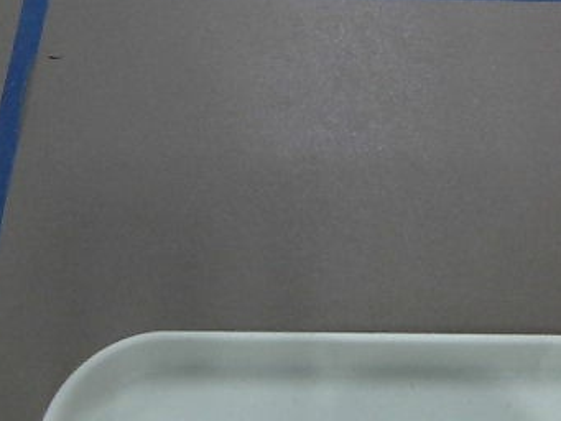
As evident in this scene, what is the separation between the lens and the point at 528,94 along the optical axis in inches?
11.45

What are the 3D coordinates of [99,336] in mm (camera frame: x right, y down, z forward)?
(-59, 41, 256)

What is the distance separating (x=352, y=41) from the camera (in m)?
0.300

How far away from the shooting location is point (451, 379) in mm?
245

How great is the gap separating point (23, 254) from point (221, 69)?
0.099 metres

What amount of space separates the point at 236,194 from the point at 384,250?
0.186ft

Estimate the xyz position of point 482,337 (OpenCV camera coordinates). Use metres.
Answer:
(0.065, 0.041, 0.246)

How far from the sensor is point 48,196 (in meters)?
0.275

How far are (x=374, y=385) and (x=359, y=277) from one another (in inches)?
1.48

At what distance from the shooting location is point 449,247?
267mm

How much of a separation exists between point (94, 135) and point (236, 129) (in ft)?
0.172

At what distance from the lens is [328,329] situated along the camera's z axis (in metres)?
0.256

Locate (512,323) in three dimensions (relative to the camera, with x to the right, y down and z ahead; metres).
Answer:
(0.079, 0.038, 0.257)

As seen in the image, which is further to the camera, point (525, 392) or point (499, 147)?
point (499, 147)

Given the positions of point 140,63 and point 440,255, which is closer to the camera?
point 440,255

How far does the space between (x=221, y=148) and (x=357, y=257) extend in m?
0.065

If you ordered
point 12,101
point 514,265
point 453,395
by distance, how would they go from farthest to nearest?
point 12,101 > point 514,265 > point 453,395

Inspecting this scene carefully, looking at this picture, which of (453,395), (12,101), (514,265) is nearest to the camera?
(453,395)

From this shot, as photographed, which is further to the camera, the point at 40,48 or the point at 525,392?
the point at 40,48

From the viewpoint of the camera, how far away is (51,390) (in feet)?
0.819

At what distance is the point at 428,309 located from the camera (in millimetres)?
259

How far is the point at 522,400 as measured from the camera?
24.3 centimetres

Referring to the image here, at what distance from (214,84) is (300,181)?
0.053 meters
